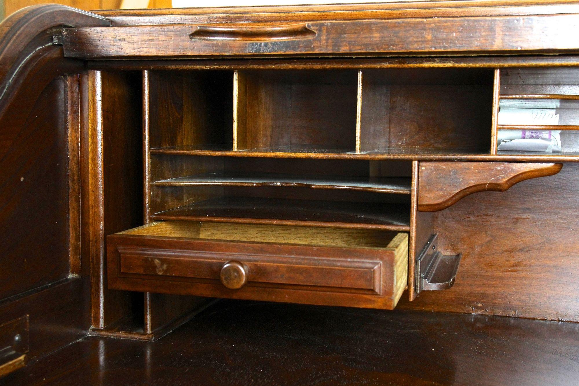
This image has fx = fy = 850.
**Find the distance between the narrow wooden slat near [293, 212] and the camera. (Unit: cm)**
94.9 centimetres

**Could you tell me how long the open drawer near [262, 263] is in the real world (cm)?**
29.5 centimetres

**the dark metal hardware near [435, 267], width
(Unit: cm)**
6.2 centimetres

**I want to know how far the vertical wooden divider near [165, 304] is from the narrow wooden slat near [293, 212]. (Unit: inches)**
7.1 inches

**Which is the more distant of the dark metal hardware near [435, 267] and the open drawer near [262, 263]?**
the dark metal hardware

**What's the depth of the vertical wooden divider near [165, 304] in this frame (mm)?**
962 millimetres

